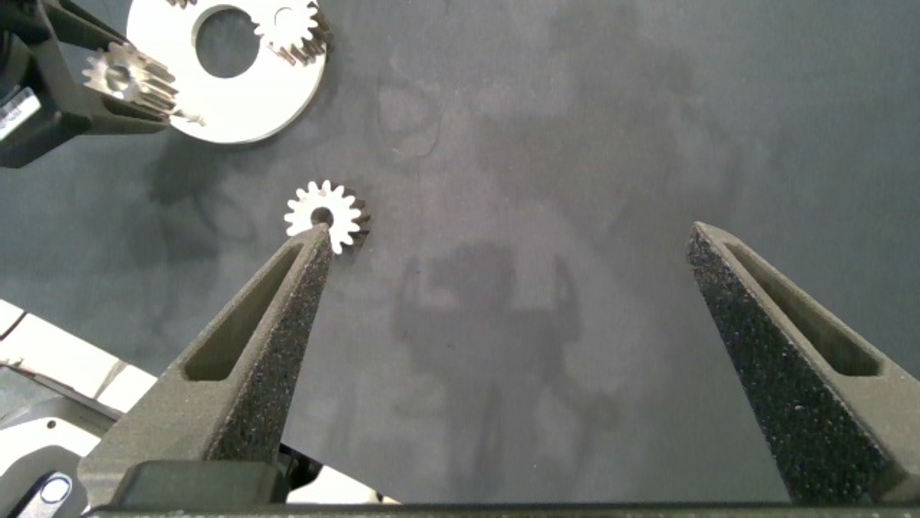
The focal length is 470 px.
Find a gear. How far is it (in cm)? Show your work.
Pixel: (292, 28)
Opposite edges: (256, 32), (328, 32)
Size in pixels = 328 - 256 = 72 px
True size: about 4.8 cm
Depth = focal length * true size / size in pixels = 470 * 4.8 / 72 = 31.3 cm
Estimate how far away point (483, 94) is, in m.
0.328
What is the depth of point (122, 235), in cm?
34.0
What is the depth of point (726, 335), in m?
0.108
